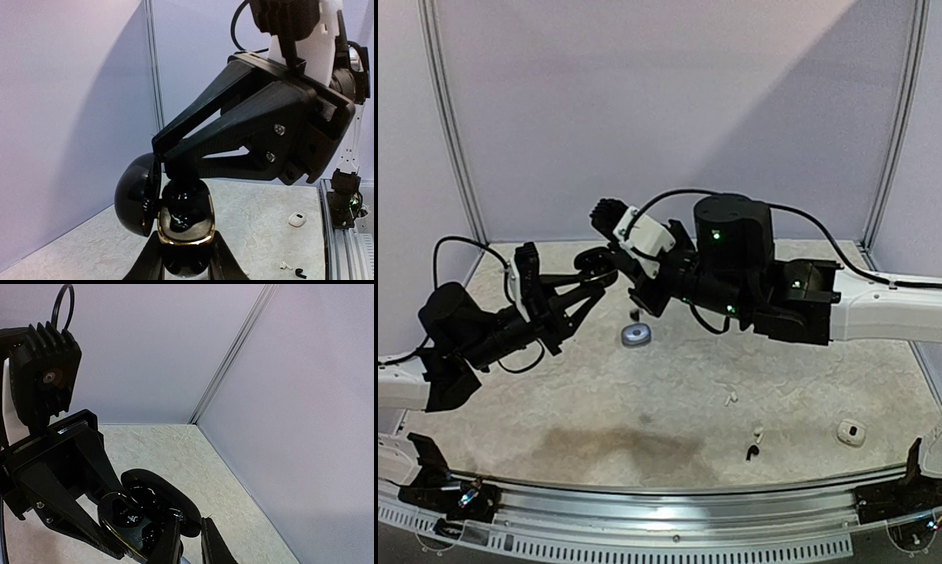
Query: So is the glossy black charging case at (184, 215) further from the camera than 5.9 in, would you say? Answer yes or no.
Result: No.
Query: So is point (129, 147) further from the camera than 20 in, would you say? Answer yes or no.
Result: Yes.
Query: So is point (290, 127) further from the camera than 8.3 in, would you say? Answer yes or no.
Result: No.
Query: So is point (230, 260) further from the camera than 5.2 in, would you say? Answer yes or no.
Result: No.
Query: So is point (274, 110) further from the camera than 2 in, would you say? Answer yes or no.
Result: Yes.
Query: So is point (301, 106) further from the camera than 1 in, would you say? Answer yes or no.
Result: Yes.
